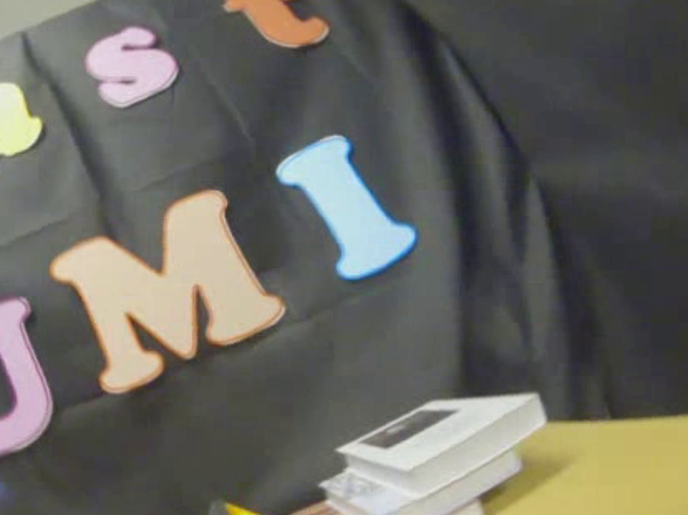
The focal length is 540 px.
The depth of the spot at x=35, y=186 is 1.031 m.
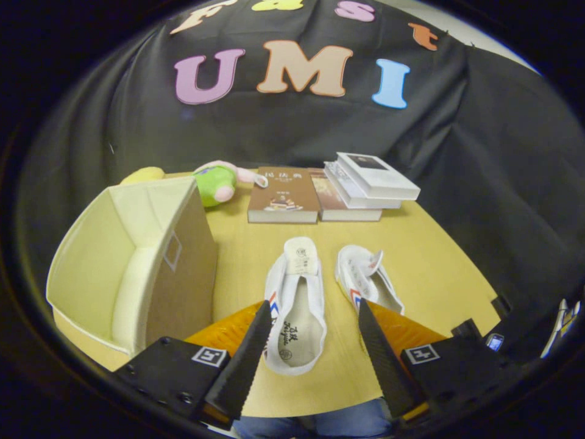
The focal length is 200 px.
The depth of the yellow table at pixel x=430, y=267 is 0.362 m.
